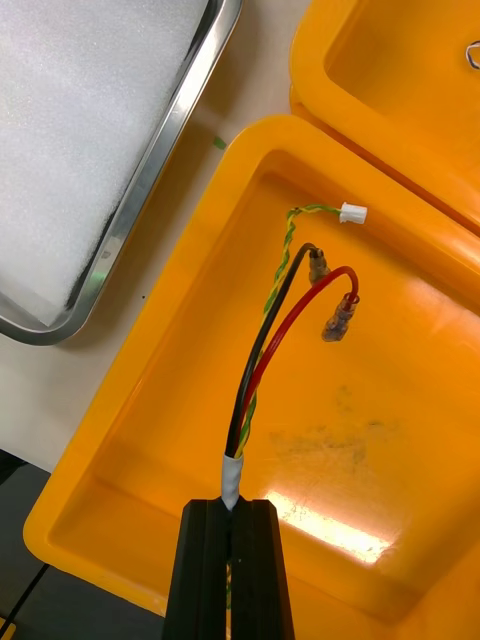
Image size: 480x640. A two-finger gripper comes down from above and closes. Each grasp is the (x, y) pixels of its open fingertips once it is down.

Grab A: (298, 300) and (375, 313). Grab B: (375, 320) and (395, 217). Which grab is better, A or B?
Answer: A

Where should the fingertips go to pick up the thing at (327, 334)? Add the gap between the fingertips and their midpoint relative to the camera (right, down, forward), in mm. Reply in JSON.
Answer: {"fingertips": [[312, 304], [361, 311]], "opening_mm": 32, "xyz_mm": [69, -8, 258]}

